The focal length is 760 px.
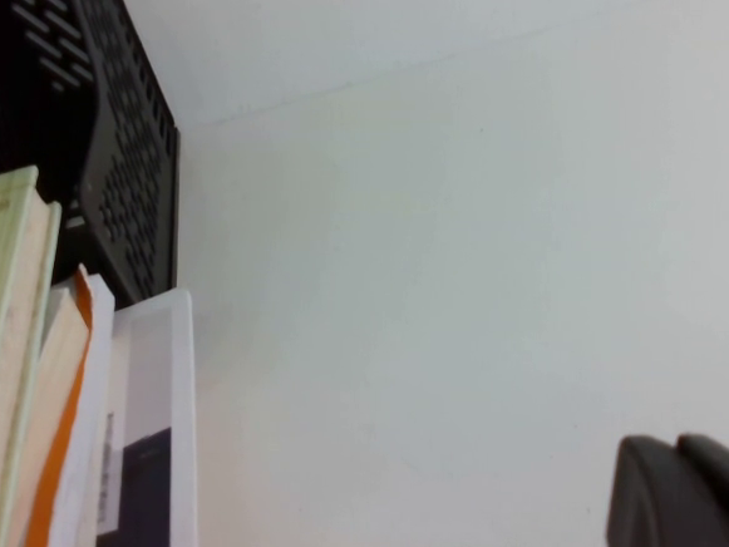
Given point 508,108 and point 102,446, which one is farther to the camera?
point 508,108

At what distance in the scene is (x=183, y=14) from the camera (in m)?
0.527

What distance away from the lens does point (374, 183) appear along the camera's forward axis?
46.7 cm

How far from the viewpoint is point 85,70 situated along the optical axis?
53.3 cm

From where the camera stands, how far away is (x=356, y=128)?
522 mm

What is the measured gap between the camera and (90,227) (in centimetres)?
32.6

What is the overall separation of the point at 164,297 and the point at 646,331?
0.215m

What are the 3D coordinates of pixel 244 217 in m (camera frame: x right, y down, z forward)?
(-0.075, -0.035, 0.472)

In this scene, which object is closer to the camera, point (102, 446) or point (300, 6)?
point (102, 446)

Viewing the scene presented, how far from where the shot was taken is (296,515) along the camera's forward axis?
0.993 ft

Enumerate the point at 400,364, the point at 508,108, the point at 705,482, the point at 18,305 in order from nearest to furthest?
the point at 705,482
the point at 18,305
the point at 400,364
the point at 508,108

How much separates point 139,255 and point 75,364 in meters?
0.112

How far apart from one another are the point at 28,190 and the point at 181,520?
0.140 meters

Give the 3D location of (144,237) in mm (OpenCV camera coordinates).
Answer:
(-116, -19, 405)

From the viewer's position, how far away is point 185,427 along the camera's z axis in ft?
0.956

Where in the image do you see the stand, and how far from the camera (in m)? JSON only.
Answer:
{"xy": [119, 182], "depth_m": 0.386}

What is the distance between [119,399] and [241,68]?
0.318m

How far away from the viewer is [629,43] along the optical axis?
1.722 ft
